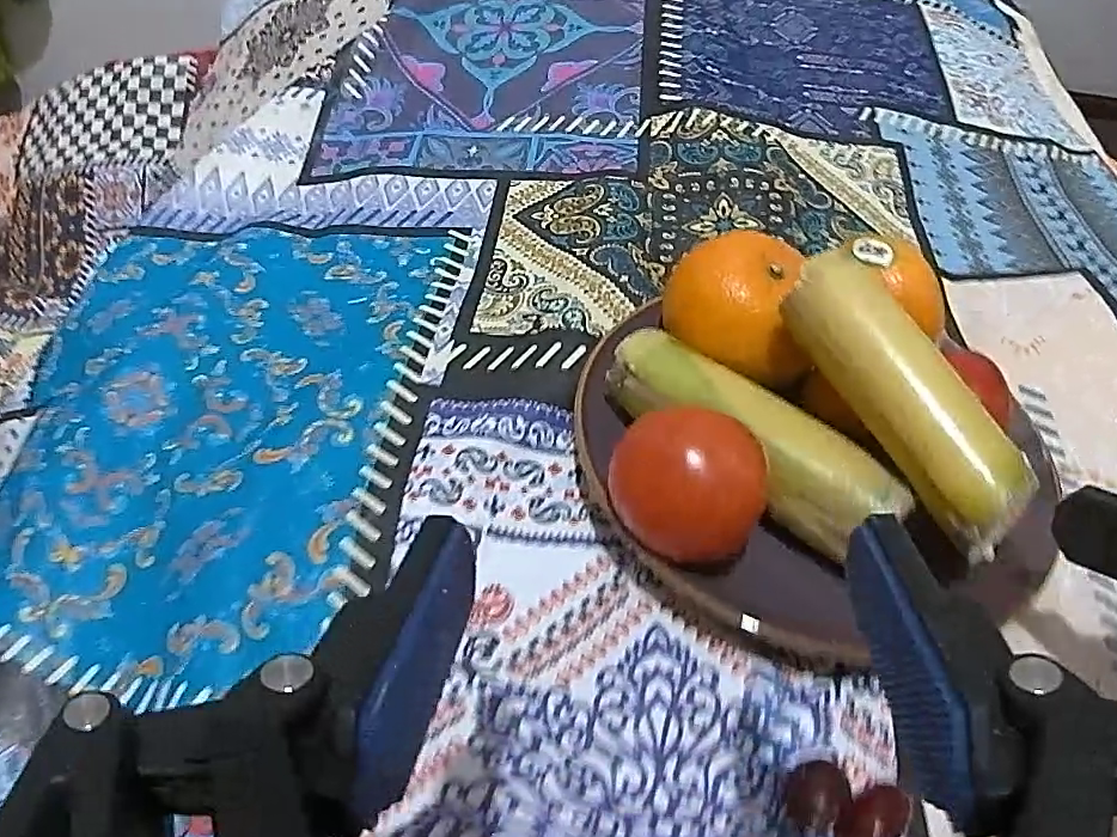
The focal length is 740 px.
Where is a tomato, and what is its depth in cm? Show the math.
Position in the image: (685, 468)
Edge pixels: (608, 485), (767, 485)
Span in pixels = 767 - 608 = 159 px
True span: about 4.6 cm
Distance = focal length * true span / span in pixels = 740 * 4.6 / 159 = 21.4 cm
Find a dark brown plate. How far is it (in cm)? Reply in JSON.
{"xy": [785, 597], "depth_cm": 22.3}
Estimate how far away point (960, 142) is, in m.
0.46
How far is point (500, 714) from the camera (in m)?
0.19
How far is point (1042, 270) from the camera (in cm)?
38.2
